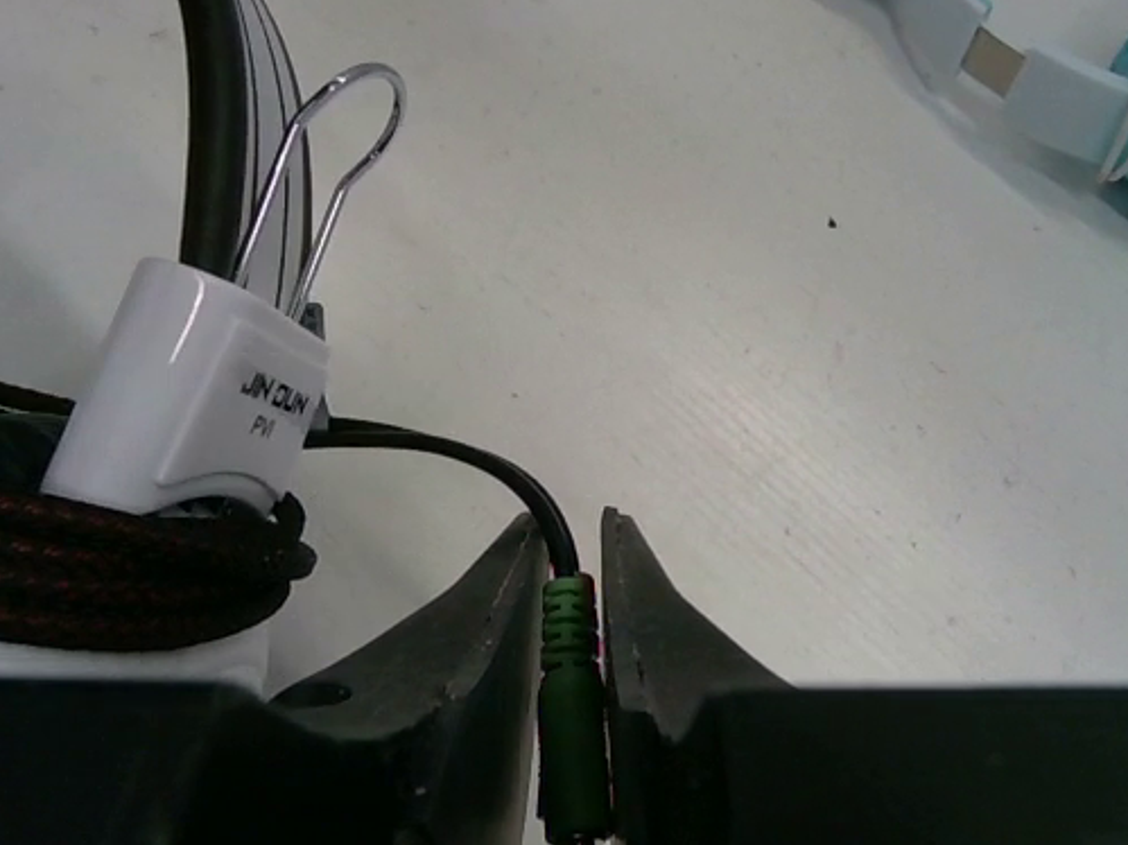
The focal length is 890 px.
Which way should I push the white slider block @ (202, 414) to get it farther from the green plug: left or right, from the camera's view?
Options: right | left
left
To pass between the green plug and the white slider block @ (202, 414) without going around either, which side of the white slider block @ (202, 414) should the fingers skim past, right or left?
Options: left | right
right
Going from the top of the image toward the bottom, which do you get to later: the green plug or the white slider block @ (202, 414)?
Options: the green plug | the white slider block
the green plug
